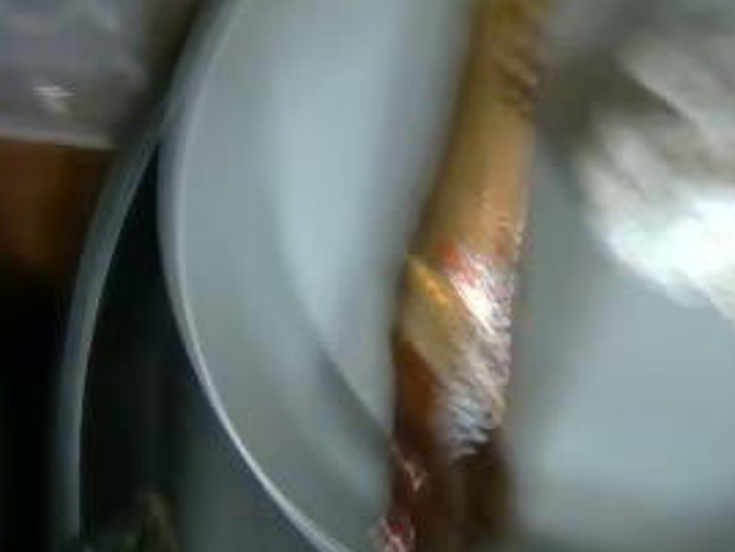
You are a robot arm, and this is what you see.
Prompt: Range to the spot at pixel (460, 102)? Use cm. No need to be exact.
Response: Around 18 cm.

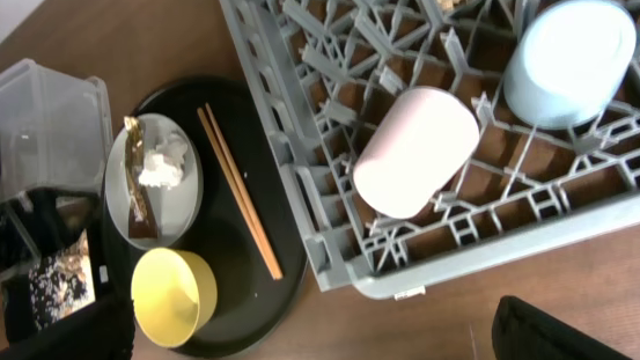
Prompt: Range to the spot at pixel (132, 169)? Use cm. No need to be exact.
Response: Around 52 cm.

